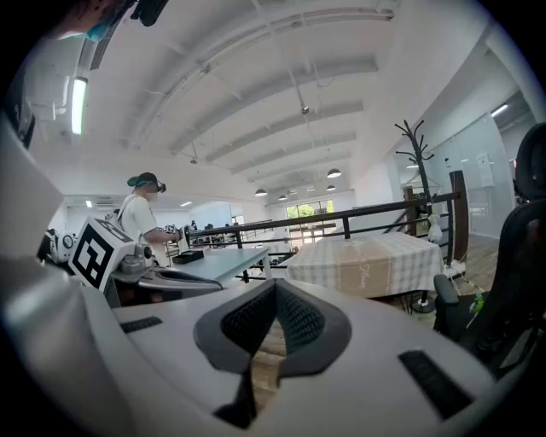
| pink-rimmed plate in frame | No. |
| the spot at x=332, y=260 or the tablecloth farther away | spot at x=332, y=260 |
